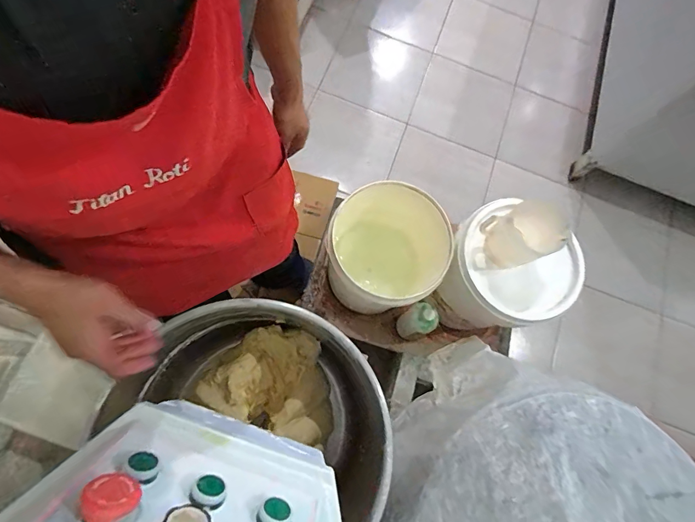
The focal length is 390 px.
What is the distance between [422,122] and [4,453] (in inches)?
70.58

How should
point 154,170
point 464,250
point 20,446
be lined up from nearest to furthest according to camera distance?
point 154,170, point 464,250, point 20,446

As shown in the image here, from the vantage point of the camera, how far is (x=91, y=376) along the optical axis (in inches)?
38.31

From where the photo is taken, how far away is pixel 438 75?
1771mm

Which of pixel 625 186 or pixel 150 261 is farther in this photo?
pixel 625 186

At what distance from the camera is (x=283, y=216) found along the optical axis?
72.6 centimetres

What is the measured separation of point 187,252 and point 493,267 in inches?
26.99

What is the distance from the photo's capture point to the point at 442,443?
61.3cm

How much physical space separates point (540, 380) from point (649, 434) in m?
0.168

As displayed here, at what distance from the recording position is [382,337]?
1226mm

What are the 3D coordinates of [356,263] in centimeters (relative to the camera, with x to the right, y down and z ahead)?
(2.8, 0.8, 122.2)

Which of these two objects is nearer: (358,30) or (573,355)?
(573,355)

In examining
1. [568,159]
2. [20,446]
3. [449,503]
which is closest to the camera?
[449,503]

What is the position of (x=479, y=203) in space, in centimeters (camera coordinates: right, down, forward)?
(51.6, -22.6, 152.7)

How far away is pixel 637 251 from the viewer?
156.9 centimetres

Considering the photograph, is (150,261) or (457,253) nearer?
(150,261)

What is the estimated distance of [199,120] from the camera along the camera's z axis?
29.9 centimetres

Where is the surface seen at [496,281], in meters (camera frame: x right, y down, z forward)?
(0.359, 0.049, 0.937)

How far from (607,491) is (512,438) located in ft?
0.386

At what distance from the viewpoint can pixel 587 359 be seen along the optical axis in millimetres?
1594

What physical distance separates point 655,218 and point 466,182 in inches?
31.90

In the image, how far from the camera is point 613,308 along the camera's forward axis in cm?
160.7

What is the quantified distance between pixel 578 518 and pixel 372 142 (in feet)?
4.759
